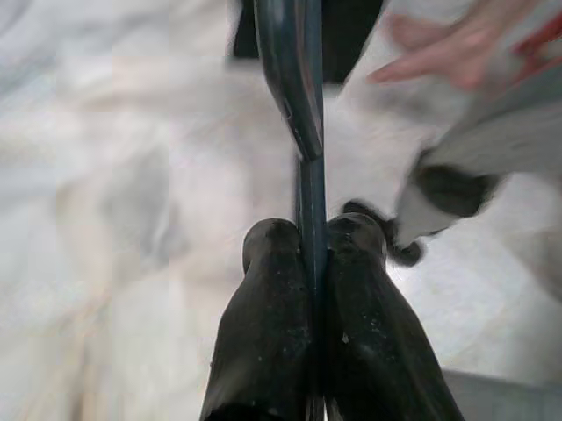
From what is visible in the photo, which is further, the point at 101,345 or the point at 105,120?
the point at 105,120

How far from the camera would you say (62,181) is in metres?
0.75

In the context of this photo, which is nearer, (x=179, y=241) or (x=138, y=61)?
(x=179, y=241)

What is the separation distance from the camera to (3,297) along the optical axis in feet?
2.19

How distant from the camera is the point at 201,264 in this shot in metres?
0.70

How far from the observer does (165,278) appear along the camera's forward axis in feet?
2.25

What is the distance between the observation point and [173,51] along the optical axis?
2.701 ft

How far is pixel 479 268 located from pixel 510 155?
0.52 meters

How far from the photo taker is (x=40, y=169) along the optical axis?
0.76 meters

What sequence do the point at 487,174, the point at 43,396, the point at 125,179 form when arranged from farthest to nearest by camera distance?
the point at 125,179 → the point at 43,396 → the point at 487,174

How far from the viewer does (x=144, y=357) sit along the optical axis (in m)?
0.65

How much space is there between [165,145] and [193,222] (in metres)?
0.19

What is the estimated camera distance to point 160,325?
0.67 m

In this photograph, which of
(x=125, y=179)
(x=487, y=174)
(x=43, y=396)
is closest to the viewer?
(x=487, y=174)

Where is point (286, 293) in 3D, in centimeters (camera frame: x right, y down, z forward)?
(0.0, 1.4, 6.5)

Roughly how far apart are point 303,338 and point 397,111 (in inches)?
34.29

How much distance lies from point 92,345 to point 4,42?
0.71 m

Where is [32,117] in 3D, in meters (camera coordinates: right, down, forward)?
(-0.561, -0.217, 0.775)

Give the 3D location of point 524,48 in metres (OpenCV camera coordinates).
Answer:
(0.619, -0.435, 0.921)

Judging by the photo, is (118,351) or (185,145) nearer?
(118,351)

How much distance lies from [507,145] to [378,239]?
0.28 meters

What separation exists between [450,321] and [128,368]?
0.62 meters

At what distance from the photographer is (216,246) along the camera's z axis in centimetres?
70.9
